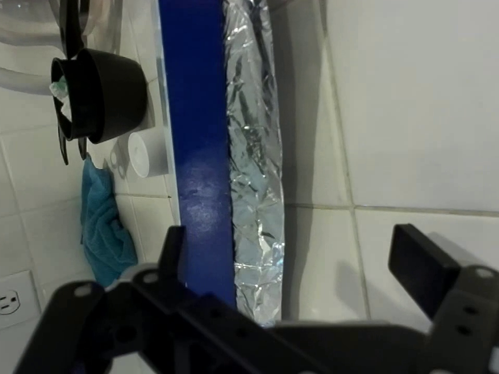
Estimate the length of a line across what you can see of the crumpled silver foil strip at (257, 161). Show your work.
Physical span: about 3.0 cm
Edges: (229, 163), (281, 160)
Span in pixels = sqrt((281 - 229)^2 + (163 - 160)^2) = 52 px
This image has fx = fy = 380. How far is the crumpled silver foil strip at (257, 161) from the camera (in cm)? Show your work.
Distance from the camera = focal length * physical span / span in pixels = 380 * 3.0 / 52 = 21.9 cm
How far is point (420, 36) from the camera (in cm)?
15.8
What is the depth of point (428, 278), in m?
0.131
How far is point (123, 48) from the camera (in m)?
0.404
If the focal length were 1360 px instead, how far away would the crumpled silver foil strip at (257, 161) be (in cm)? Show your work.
Distance from the camera = focal length * physical span / span in pixels = 1360 * 3.0 / 52 = 78.5 cm
